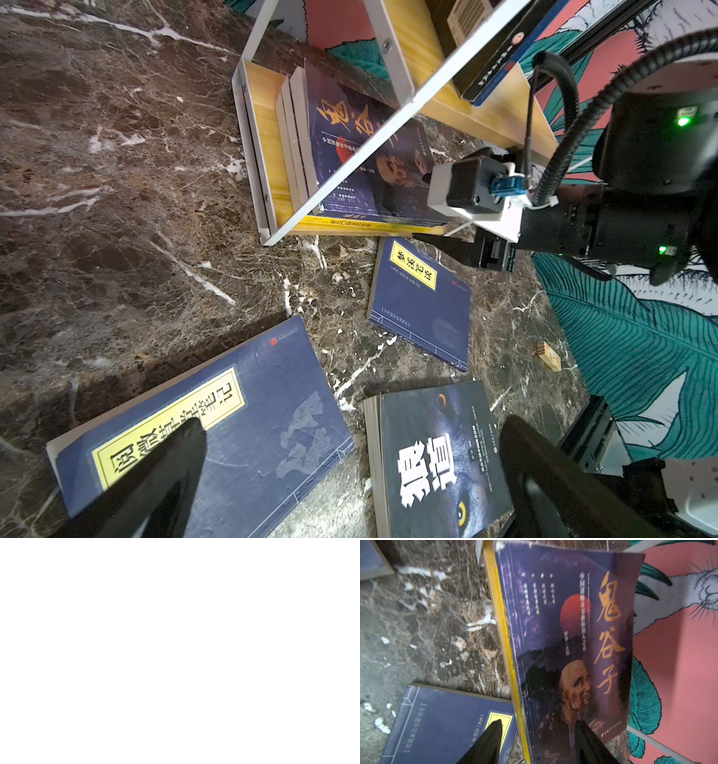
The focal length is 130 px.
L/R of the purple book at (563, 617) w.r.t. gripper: right
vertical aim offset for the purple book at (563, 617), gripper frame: up: 65 mm
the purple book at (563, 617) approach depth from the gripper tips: 55 mm
